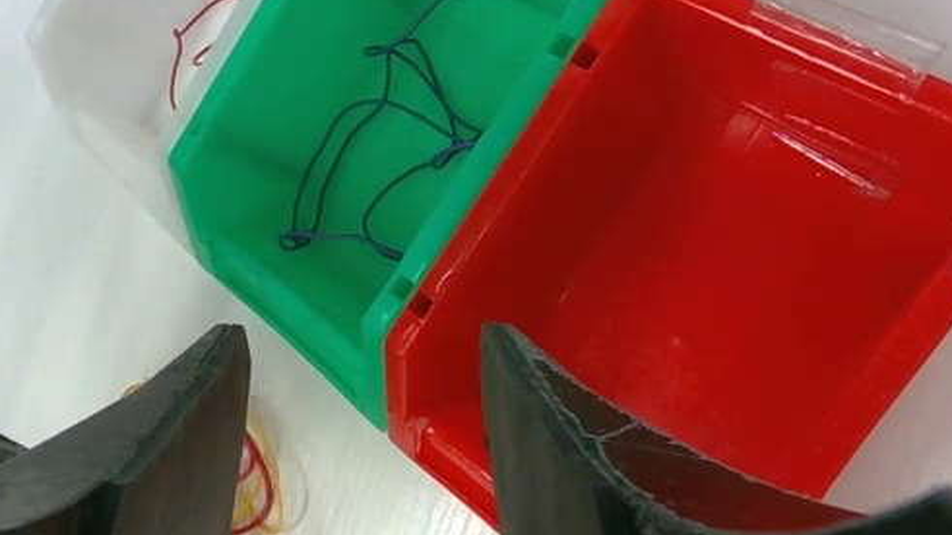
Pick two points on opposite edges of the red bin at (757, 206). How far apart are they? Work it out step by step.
Physical span ≈ 11.7 cm
Edges: (513, 151), (890, 400)
Span in the image = √((890 − 513)² + (400 − 151)²) = 452 px
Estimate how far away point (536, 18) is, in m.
0.342
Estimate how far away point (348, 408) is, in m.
0.358
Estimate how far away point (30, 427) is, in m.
0.456
